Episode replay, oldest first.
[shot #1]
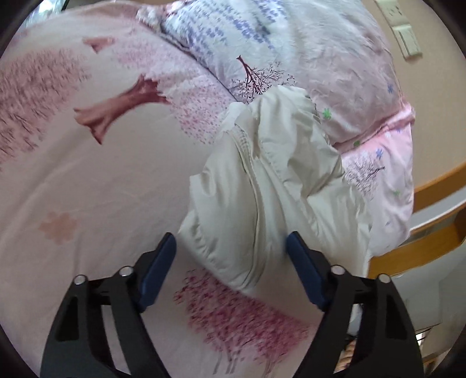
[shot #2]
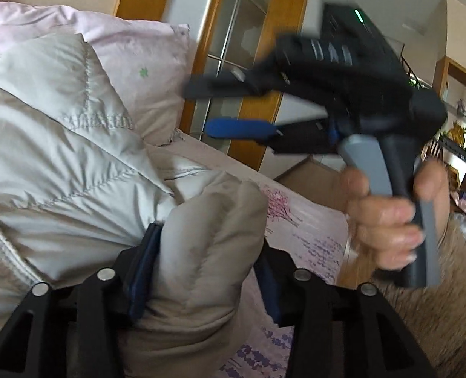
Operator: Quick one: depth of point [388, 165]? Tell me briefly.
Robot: About 11.5 cm.
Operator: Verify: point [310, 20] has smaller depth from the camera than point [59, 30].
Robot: Nope
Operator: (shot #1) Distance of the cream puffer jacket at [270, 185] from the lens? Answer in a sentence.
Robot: The depth is 11.4 cm.
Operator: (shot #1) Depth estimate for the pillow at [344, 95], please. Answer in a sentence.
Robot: It's roughly 24.5 cm from the lens.
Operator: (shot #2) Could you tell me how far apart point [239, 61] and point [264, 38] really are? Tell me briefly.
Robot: Estimated: 30.2 cm.
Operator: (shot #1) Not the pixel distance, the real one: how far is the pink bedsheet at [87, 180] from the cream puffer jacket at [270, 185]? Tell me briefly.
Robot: Around 12.0 cm.
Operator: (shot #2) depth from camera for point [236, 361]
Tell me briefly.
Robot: Approximately 17.3 cm.
